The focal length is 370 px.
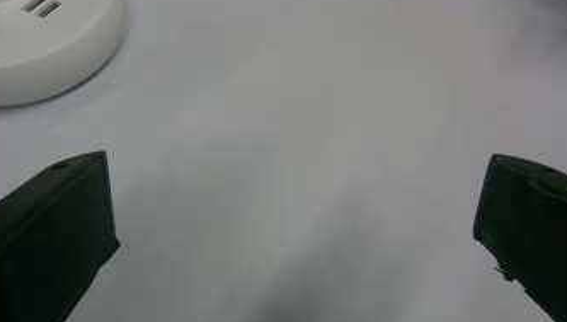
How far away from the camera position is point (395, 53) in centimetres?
23.9

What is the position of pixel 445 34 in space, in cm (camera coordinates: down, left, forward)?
(-8.6, -10.9, 25.6)

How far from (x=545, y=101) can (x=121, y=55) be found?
0.840 ft

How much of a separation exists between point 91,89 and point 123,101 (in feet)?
0.06

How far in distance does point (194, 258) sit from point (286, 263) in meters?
0.04

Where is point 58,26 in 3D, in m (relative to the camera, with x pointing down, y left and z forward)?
(-0.066, 0.110, 0.171)

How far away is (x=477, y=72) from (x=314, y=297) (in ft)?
0.59

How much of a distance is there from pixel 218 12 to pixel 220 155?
109 mm

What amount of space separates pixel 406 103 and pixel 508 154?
2.37 inches

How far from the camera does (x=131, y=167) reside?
170 mm

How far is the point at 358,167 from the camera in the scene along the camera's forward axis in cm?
19.0

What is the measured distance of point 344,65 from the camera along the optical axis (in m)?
0.23

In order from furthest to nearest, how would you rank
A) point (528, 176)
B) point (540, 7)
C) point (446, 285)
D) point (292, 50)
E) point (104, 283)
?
point (540, 7), point (292, 50), point (446, 285), point (104, 283), point (528, 176)

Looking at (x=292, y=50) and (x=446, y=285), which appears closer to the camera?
(x=446, y=285)

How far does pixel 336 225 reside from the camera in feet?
0.56

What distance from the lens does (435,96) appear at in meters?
0.22

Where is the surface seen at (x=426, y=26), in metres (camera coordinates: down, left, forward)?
(-0.093, -0.098, 0.258)

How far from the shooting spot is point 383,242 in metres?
0.17

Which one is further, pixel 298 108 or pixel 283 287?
pixel 298 108

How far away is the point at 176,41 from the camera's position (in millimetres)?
217

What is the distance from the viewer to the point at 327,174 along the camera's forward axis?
185 mm

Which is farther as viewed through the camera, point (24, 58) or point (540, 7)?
point (540, 7)

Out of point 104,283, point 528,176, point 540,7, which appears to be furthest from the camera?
point 540,7
